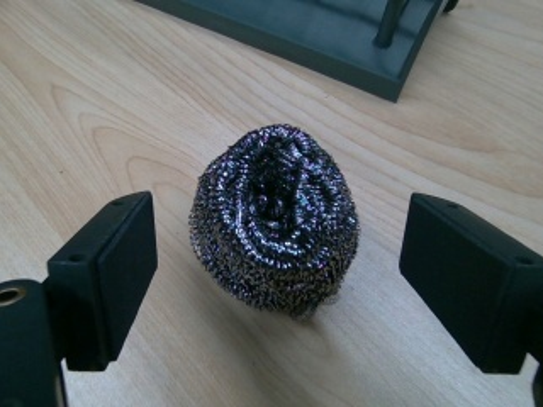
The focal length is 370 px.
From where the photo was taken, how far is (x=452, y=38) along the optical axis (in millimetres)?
224

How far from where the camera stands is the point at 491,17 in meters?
0.234

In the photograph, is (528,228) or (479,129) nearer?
(528,228)

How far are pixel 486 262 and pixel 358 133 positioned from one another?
12.1 centimetres

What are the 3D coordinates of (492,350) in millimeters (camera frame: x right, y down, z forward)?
(42, 28, 73)

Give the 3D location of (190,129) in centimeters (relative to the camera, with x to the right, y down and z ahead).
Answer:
(-4.1, -3.8, 18.6)

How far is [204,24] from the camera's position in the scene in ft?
0.742

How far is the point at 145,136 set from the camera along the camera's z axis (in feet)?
0.604

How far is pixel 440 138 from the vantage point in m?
0.185

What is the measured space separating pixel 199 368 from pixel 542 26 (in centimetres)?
26.9

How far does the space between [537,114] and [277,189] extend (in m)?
0.156

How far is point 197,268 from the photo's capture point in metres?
0.149

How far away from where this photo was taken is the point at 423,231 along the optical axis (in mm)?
93

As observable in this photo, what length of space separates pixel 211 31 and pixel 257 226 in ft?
0.539

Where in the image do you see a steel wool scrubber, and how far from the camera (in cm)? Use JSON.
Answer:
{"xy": [275, 221], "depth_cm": 11.6}

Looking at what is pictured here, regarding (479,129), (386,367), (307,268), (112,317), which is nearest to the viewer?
(112,317)

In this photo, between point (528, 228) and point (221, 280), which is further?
point (528, 228)

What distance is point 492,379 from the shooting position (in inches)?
5.17
